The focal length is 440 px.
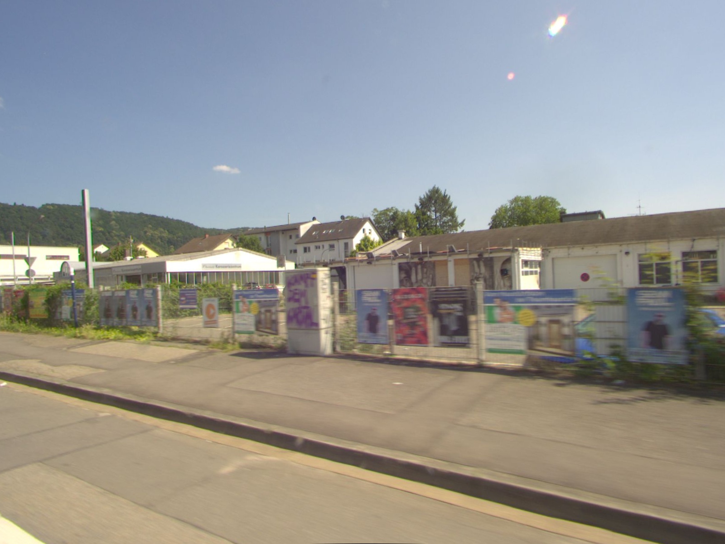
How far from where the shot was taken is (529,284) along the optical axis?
27.0 meters

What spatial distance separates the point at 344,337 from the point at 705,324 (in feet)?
16.3

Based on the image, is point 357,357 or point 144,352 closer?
point 357,357

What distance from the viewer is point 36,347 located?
9599mm

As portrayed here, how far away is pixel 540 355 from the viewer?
582cm

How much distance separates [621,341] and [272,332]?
5.75m

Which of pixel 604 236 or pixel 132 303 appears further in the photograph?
pixel 604 236

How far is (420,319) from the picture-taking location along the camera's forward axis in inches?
266

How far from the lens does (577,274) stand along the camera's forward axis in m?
30.2

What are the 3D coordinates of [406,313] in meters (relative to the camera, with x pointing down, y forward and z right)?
(0.62, 6.88, 0.69)

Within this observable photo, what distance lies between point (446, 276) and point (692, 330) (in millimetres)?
22248

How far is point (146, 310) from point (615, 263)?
1119 inches

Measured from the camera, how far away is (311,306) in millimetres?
7410

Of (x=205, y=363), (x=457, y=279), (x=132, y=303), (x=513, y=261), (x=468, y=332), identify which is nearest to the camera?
(x=468, y=332)

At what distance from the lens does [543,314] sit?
5.82 metres

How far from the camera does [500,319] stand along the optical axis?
6.12 metres

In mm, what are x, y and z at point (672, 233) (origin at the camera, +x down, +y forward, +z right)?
(-2347, 28188, 19713)

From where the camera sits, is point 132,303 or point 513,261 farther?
point 513,261

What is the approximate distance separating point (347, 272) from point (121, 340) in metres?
21.1

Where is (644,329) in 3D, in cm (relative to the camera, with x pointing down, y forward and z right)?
(66, 525, 335)

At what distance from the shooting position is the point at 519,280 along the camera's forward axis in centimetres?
2469

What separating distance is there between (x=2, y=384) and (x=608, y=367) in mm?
8963

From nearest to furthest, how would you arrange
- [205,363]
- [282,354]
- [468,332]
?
[468,332] < [205,363] < [282,354]
